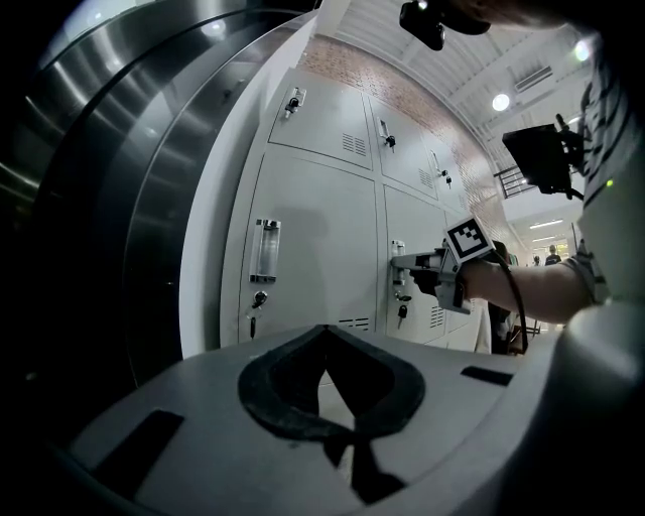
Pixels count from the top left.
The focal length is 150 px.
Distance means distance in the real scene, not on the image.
<question>How far is pixel (x=340, y=141) from pixel (x=286, y=153)? Round it. Answer in a sentence.</question>
<answer>The actual distance between pixel (x=340, y=141) and pixel (x=286, y=153) is close to 6 in.</answer>
<question>checking depth order, pixel (x=393, y=331) or pixel (x=285, y=167) nearer the camera? Answer in a sentence.</question>
<answer>Of pixel (x=393, y=331) and pixel (x=285, y=167), the shallower in depth is pixel (x=285, y=167).</answer>
<question>Is pixel (x=326, y=250) further away from the camera than pixel (x=182, y=226)? (Y/N)</question>
<answer>Y</answer>
